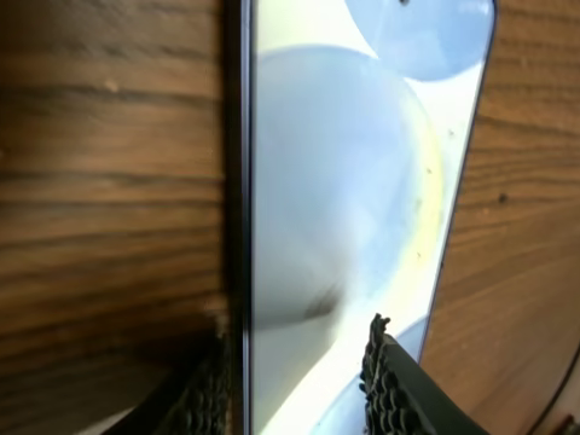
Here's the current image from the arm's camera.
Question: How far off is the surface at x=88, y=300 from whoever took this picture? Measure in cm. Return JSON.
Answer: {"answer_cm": 7.2}

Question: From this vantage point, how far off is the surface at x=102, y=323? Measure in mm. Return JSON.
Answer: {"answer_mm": 76}

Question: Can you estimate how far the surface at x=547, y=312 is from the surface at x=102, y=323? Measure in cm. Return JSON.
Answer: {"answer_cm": 29.0}

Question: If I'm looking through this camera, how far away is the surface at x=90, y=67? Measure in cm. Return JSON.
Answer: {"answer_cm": 6.1}

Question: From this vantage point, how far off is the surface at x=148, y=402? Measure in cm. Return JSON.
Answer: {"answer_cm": 6.3}

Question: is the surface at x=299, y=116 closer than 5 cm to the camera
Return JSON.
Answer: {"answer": false}

